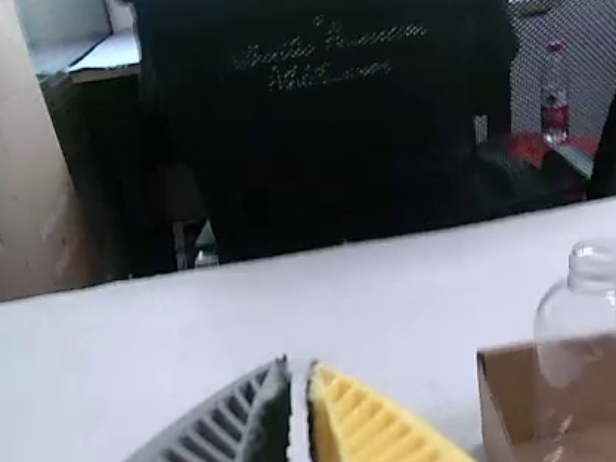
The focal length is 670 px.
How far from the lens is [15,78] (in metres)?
1.586

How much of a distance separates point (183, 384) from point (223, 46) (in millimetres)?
352

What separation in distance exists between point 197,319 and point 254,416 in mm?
372

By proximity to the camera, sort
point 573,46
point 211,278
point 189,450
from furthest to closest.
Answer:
point 573,46 > point 211,278 > point 189,450

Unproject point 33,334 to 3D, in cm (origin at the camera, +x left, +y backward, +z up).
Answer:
(19.5, -48.8, -7.4)

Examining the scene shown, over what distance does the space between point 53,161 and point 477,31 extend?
1.391 meters

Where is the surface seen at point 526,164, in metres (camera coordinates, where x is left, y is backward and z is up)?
(-0.246, -0.736, 0.075)

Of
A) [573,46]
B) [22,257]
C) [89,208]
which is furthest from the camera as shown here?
[89,208]

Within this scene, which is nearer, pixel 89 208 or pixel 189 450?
pixel 189 450

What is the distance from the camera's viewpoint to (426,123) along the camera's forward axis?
2.290 feet

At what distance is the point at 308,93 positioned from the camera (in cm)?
66.8

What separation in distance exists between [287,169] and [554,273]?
1.171ft

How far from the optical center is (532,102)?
0.694m

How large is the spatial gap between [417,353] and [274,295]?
13.2 cm

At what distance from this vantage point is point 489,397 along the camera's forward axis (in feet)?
0.886

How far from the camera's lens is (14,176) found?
152.5 cm

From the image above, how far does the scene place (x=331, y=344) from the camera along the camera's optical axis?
16.28 inches

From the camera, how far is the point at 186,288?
0.515 meters

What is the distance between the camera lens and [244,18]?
2.004 feet

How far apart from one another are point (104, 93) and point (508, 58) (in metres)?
1.637

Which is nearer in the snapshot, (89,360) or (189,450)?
(189,450)

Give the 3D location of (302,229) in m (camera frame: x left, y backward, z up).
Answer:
(0.007, -0.775, 0.002)

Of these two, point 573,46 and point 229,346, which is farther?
point 573,46
